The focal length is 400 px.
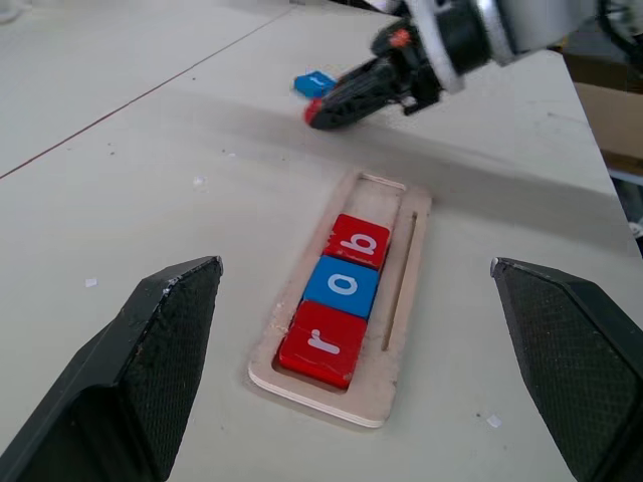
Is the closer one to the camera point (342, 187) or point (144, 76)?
point (342, 187)

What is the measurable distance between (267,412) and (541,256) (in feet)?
0.61

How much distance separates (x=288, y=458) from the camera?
137mm

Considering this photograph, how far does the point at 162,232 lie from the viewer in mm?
203

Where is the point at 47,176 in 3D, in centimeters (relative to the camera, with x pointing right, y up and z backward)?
(-15.4, 3.8, -22.1)

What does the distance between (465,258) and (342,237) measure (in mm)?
73

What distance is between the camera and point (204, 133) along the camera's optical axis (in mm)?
278

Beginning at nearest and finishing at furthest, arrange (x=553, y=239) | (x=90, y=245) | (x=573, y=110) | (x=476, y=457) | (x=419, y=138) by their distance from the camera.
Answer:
(x=476, y=457)
(x=90, y=245)
(x=553, y=239)
(x=419, y=138)
(x=573, y=110)

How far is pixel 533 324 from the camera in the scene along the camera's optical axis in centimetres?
8.4

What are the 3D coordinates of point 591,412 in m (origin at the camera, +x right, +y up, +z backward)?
(0.046, -0.029, -0.066)

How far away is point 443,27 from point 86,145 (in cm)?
22.9

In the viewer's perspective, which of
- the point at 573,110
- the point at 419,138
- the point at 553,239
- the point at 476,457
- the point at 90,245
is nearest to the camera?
the point at 476,457

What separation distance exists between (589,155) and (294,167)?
0.28m

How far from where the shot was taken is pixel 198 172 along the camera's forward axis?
245 millimetres

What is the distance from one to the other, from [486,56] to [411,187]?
0.09 m

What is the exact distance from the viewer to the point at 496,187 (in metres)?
0.29

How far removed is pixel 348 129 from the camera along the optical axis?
0.32m

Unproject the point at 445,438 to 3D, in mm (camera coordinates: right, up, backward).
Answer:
(48, -75, -150)

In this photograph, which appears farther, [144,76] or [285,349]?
[144,76]

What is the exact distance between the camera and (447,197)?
0.877 ft

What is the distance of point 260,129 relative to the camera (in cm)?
29.3

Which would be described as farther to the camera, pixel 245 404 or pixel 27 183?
pixel 27 183
